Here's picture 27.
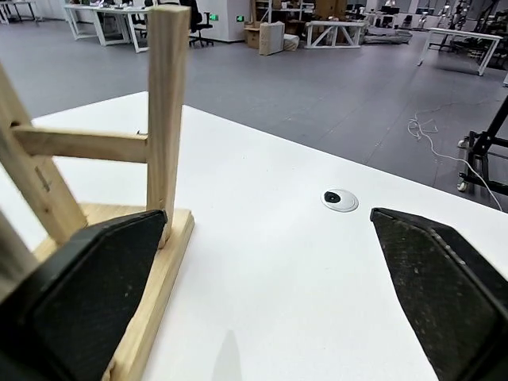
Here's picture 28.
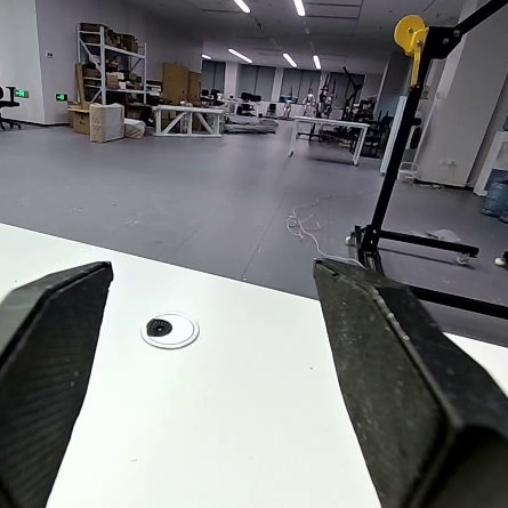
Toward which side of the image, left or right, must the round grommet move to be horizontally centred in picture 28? right
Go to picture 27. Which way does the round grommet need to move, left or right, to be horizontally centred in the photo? left
